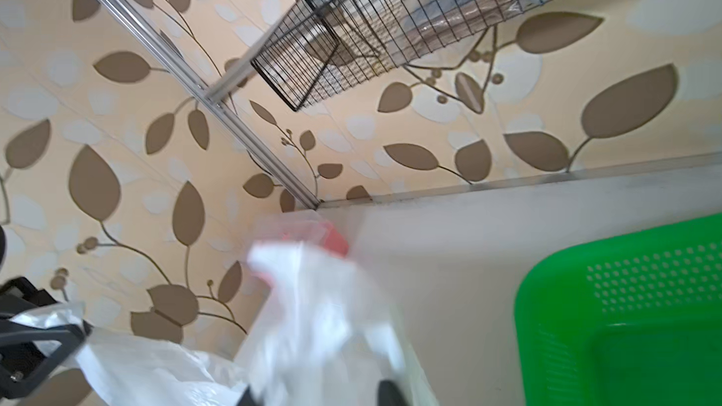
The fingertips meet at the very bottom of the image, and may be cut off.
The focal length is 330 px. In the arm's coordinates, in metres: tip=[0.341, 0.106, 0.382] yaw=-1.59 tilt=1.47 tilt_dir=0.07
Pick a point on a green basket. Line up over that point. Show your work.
Green basket: at (650, 314)
Where the gripper would land: below the picture
Error right in the picture ≈ 0.147 m
Error up in the picture ≈ 0.180 m
Picture right, in the arm's axes = (cos(yaw), sin(yaw)) = (cos(-1.59), sin(-1.59)) = (-0.019, -1.000)
Picture up, in the arm's axes = (-sin(yaw), cos(yaw)) = (1.000, -0.019)
Move = error right * picture right + error up * picture up = 0.147 * (-0.019, -1.000) + 0.180 * (1.000, -0.019) = (0.177, -0.150) m
Target = tip + move = (0.341, 0.106) + (0.177, -0.150) = (0.518, -0.044) m
Length of the move = sqrt(0.177^2 + (-0.150)^2) = 0.232 m
Lined up to begin with (within 0.02 m)? 0.232 >= 0.02, so no
